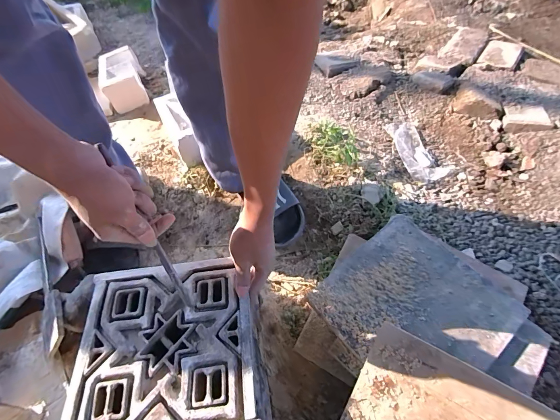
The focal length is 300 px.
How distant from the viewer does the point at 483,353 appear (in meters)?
0.435

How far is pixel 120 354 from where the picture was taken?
394 millimetres

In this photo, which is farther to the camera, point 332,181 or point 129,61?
point 129,61

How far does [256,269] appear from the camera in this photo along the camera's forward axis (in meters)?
0.432

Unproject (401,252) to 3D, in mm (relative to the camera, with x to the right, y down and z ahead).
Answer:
(213, 75, 530)

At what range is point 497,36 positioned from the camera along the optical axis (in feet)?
3.499

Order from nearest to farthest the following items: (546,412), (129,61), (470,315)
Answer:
(546,412)
(470,315)
(129,61)

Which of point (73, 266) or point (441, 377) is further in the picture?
point (73, 266)

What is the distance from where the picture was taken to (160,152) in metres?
0.795

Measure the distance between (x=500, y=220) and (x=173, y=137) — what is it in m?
0.797

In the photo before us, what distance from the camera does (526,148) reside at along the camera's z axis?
0.756m

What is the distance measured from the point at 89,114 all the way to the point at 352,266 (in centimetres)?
49.6

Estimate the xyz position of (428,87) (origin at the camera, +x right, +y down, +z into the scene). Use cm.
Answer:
(43.5, -35.8, 88.4)

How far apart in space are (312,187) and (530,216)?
18.22 inches

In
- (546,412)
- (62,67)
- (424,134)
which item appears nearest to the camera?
(546,412)

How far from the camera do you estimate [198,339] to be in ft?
1.345

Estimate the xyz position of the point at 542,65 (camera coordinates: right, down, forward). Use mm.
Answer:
(800, -440, 921)

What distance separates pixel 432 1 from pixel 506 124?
30.28 inches

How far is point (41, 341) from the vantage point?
0.501 metres

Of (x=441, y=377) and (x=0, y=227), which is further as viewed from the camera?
(x=0, y=227)

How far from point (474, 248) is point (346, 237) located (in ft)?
0.840

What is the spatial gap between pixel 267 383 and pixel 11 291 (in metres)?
0.474

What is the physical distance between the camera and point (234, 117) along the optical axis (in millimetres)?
317
